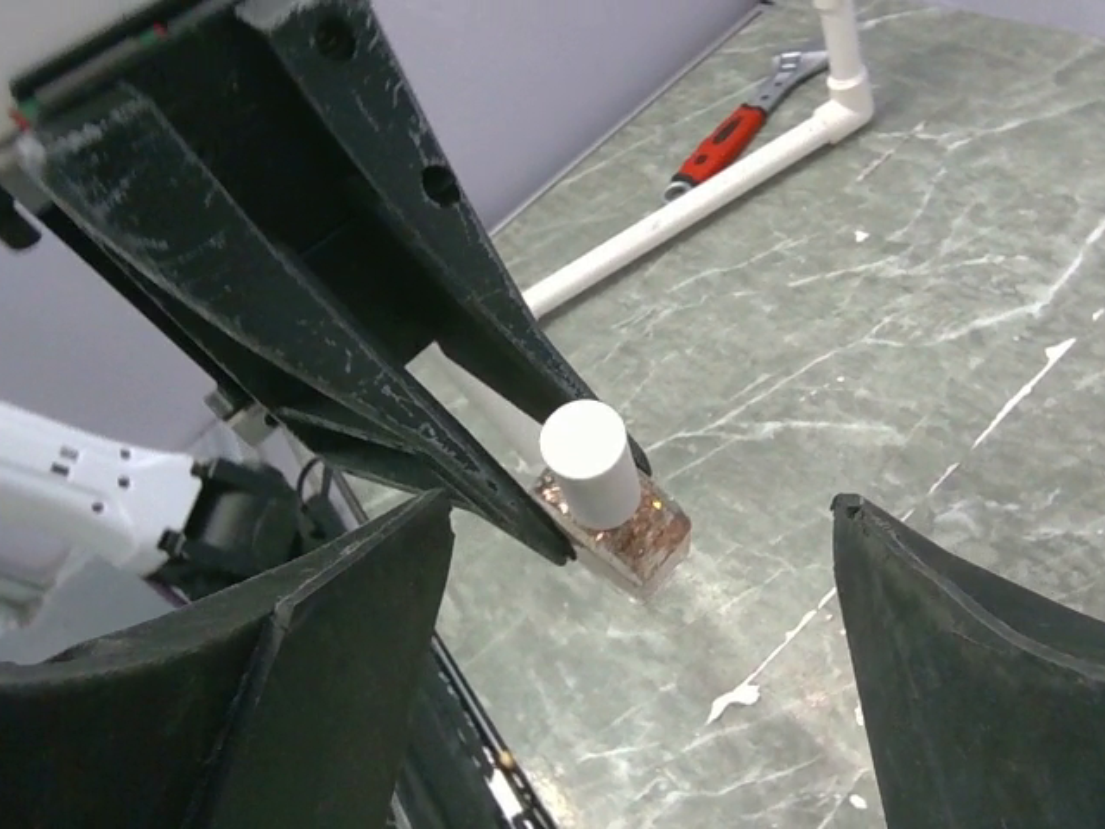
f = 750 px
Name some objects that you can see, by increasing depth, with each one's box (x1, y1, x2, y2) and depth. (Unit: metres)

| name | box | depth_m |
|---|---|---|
| white plastic pipe | [540, 401, 641, 530] | 0.136 |
| white plastic pipe | [425, 0, 874, 461] | 0.634 |
| orange object | [672, 104, 767, 188] | 0.693 |
| red adjustable wrench | [663, 41, 827, 202] | 0.693 |

